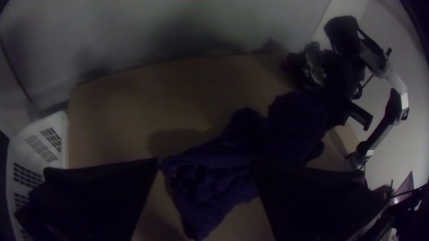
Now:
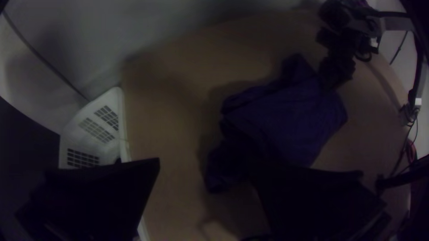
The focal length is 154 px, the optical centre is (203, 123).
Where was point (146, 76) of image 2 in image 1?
[92, 108]
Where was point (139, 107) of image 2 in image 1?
[81, 142]
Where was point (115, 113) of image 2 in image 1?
[59, 136]
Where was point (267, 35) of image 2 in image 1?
[219, 82]
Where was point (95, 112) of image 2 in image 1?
[41, 131]
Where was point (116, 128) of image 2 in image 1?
[59, 150]
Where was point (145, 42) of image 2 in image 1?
[99, 63]
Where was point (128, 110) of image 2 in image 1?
[71, 143]
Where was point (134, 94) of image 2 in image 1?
[78, 126]
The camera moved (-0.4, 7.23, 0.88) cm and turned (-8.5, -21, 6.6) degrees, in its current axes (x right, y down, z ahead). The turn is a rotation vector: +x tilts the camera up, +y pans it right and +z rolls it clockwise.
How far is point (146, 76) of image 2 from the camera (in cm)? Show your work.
Same point in image 1: (92, 108)
Lens distortion: too large to triangulate
Estimated depth ≈ 46.4 cm
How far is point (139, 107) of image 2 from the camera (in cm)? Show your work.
Same point in image 1: (81, 142)
Lens distortion: too large to triangulate
Estimated depth ≈ 41.4 cm
